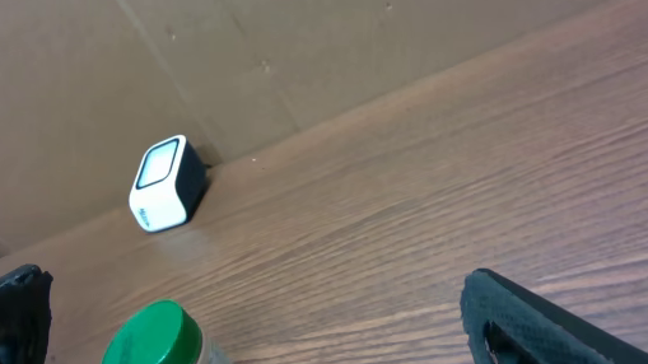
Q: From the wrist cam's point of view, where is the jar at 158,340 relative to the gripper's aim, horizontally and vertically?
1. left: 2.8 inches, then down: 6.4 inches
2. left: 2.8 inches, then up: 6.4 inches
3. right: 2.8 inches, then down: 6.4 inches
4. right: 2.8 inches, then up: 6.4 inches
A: 1.
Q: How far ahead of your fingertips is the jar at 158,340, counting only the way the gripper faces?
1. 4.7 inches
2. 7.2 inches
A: 1.
